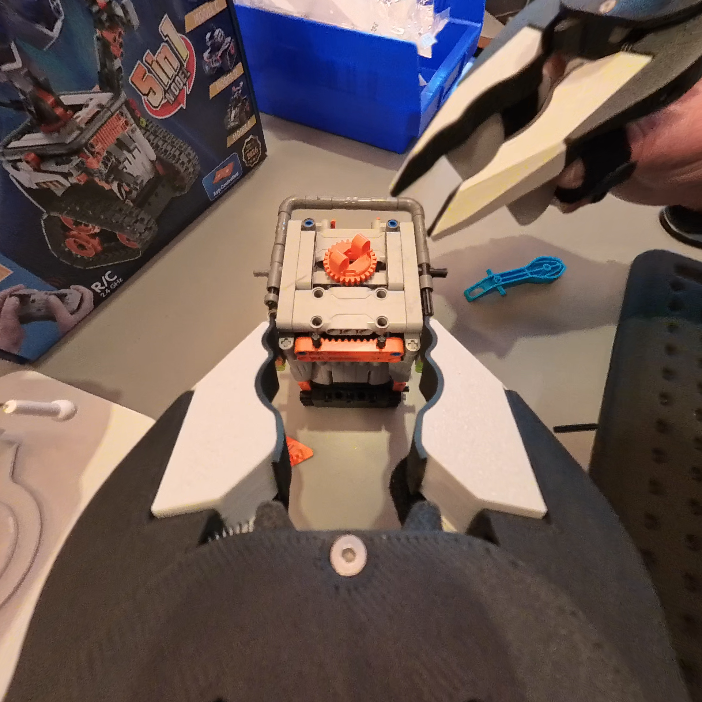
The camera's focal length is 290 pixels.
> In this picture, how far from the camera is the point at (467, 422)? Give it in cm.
8cm.
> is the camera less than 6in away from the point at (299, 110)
No.
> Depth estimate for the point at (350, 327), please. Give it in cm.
14cm.
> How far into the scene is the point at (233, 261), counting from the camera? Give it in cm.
29cm.
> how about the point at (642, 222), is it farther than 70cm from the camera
No.
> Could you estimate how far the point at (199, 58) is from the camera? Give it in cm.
24cm.
